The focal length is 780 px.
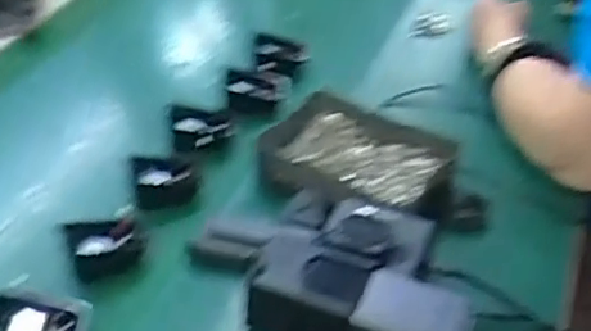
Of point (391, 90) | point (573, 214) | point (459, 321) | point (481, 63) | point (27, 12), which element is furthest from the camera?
point (27, 12)

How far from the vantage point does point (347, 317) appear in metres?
0.535

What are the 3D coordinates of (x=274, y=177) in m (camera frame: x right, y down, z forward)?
(-0.019, 0.011, 0.696)

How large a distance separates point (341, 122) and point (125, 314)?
294 millimetres

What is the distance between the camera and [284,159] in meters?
0.708

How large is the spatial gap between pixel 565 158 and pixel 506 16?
21.9cm

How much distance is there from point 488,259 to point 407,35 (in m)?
0.443

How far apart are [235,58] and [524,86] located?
73.5 centimetres

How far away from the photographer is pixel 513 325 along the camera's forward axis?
59.3cm

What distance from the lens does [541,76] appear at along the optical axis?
807mm

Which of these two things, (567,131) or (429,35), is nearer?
(567,131)

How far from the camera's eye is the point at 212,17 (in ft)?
4.266

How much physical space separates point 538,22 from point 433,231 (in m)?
0.561

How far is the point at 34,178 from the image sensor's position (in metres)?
1.217

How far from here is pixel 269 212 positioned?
66.5 centimetres

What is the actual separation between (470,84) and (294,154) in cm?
24.3

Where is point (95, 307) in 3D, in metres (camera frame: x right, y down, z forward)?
(-0.157, 0.111, 0.604)

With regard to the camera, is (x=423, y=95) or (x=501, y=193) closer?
(x=501, y=193)

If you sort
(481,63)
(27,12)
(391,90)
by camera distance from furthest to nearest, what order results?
(27,12), (391,90), (481,63)

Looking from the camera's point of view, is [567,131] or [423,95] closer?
[567,131]

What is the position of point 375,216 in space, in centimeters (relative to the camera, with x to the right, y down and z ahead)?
(6.4, 4.0, 61.8)

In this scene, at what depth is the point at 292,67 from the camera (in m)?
0.892

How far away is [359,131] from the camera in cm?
77.3
